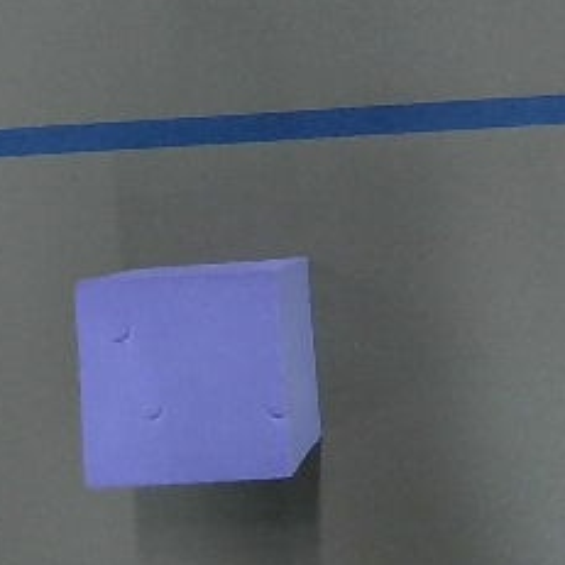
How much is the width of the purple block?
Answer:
7.2 cm
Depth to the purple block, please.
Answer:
33.0 cm
